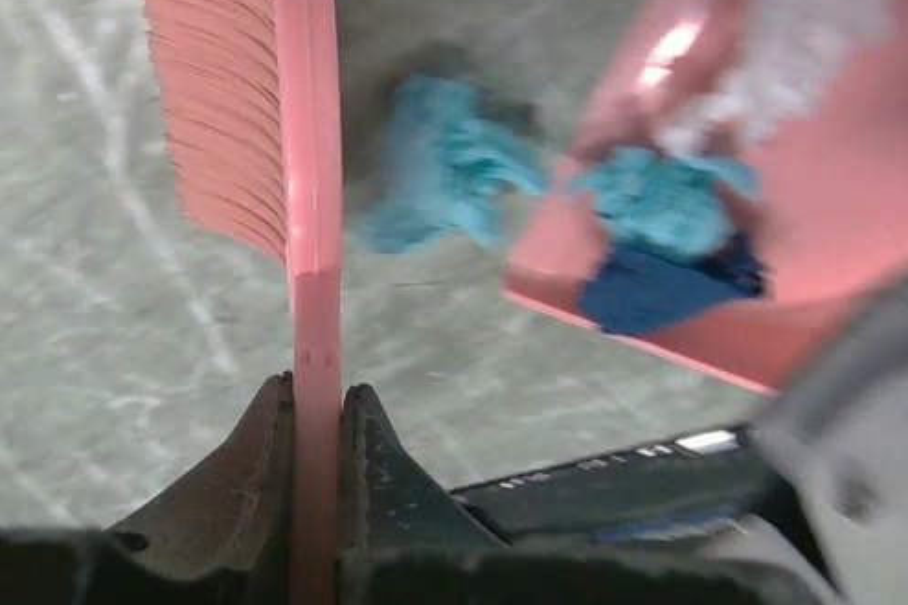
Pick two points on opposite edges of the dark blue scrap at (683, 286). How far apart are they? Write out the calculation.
True size: about 5.4 cm
Edge pixels: (582, 294), (763, 280)
Apparent size = sqrt((763 - 582)^2 + (294 - 280)^2) = 182 px
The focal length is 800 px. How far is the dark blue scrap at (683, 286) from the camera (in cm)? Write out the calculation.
Distance = focal length * true size / apparent size = 800 * 5.4 / 182 = 23.7 cm
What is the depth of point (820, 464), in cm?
12.3
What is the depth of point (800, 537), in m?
0.132
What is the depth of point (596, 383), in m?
0.307
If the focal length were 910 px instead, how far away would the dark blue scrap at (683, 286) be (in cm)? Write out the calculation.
Distance = focal length * true size / apparent size = 910 * 5.4 / 182 = 27.0 cm
